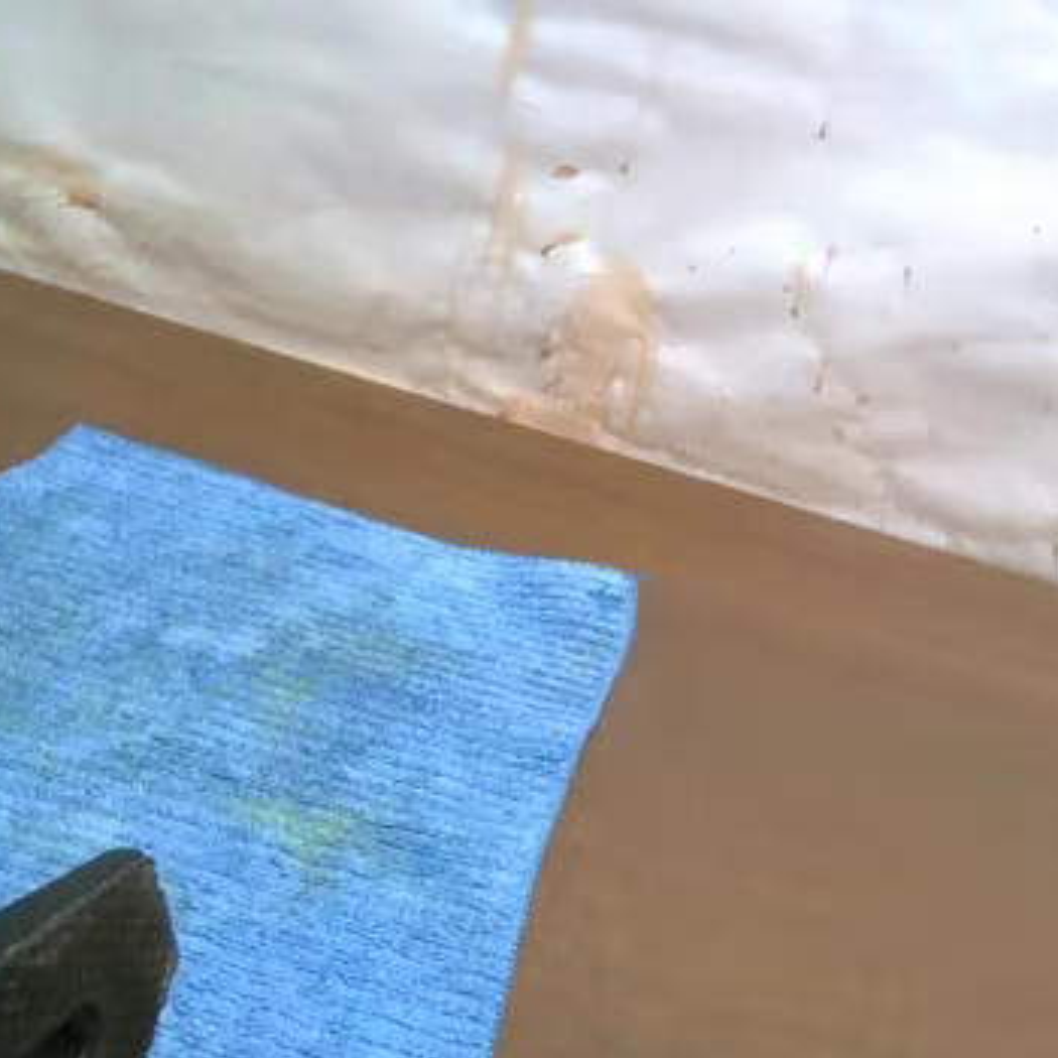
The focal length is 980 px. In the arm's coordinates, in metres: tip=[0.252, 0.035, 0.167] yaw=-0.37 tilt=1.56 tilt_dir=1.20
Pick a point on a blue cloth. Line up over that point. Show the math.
Blue cloth: pixel (125, 730)
Going straight down, the gripper lands: below the image
Offset right in the image ~ -0.143 m
Offset up in the image ~ 0.183 m
Image right, in the arm's axes = (cos(yaw), sin(yaw)) = (cos(-0.37), sin(-0.37)) = (0.932, -0.362)
Image up, in the arm's axes = (-sin(yaw), cos(yaw)) = (0.362, 0.932)
Move = offset right * image right + offset up * image up = -0.143 * (0.932, -0.362) + 0.183 * (0.362, 0.932) = (-0.067, 0.222) m
New position = tip + move = (0.252, 0.035) + (-0.067, 0.222) = (0.185, 0.257) m
Length of the move = sqrt((-0.067)**2 + 0.222**2) = 0.232 m
Lined up before moving (within 0.02 m)? 0.232 >= 0.02, so no
